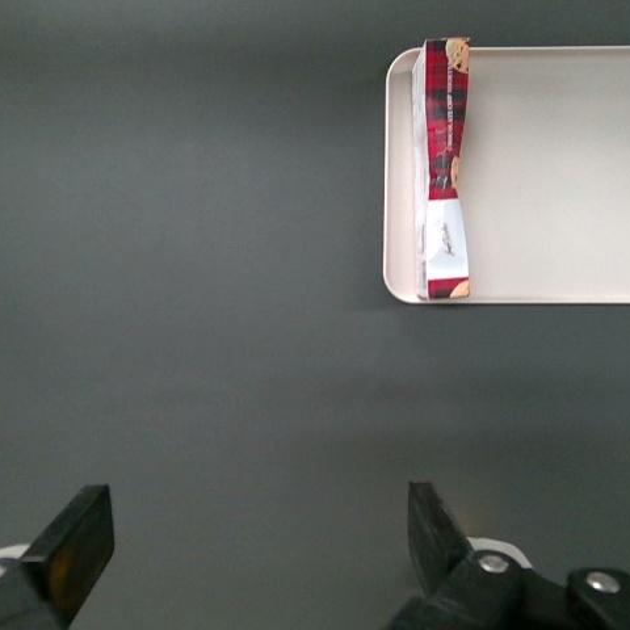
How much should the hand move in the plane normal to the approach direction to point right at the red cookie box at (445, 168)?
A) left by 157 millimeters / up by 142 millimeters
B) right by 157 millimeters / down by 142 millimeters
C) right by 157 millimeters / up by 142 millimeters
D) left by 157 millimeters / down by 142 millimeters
C
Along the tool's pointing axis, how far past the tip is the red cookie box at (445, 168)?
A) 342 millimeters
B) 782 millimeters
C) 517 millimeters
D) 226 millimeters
A
